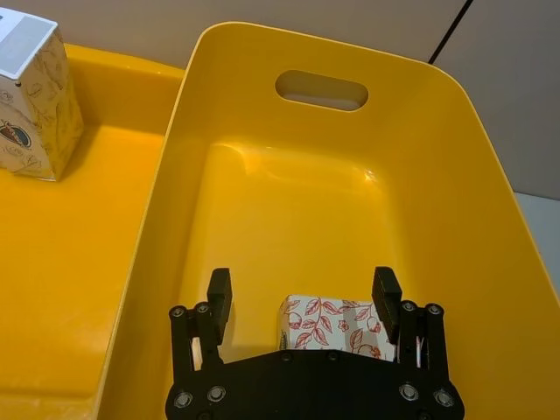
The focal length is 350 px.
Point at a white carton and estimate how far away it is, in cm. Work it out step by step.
Location: (41, 126)
Edges: (41, 18), (41, 178)
Size in pixels = 178 − 18 = 160 px
Physical size ≈ 11.1 cm
Distance = focal length × physical size / size in pixels = 350 × 11.1 / 160 = 24.3 cm
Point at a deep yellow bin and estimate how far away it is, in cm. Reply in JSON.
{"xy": [298, 196], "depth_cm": 31.8}
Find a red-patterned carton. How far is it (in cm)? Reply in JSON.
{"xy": [316, 323], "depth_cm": 22.7}
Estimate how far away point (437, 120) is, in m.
0.281
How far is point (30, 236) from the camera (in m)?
0.245
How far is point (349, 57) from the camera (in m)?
0.264
